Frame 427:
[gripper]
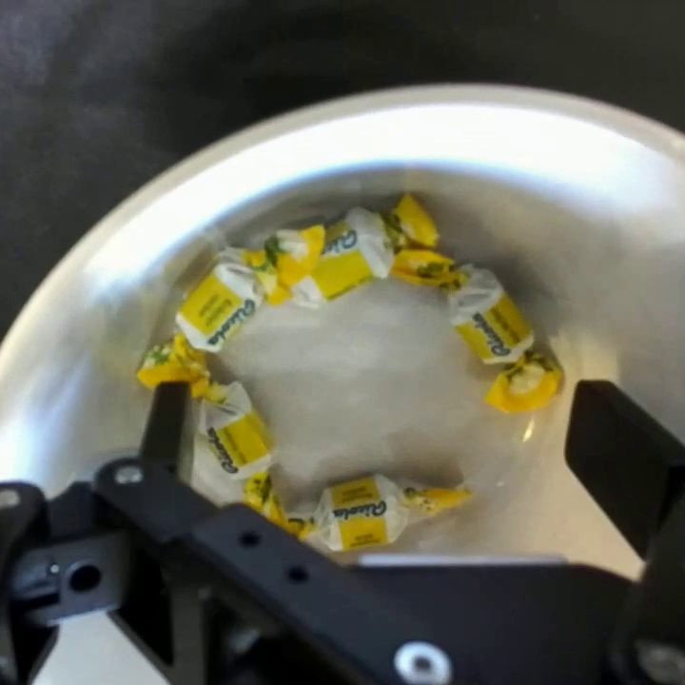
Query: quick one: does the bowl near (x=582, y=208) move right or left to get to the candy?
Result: left
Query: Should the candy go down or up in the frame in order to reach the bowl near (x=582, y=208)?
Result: up
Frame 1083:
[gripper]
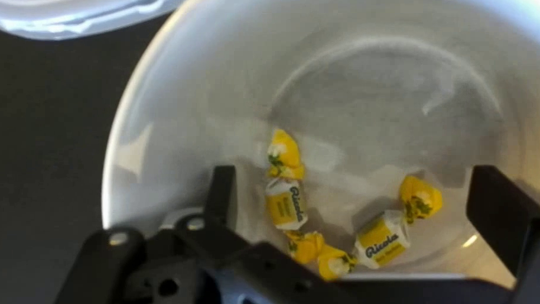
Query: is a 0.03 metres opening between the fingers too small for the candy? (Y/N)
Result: N
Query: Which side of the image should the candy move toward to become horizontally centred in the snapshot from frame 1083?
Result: left
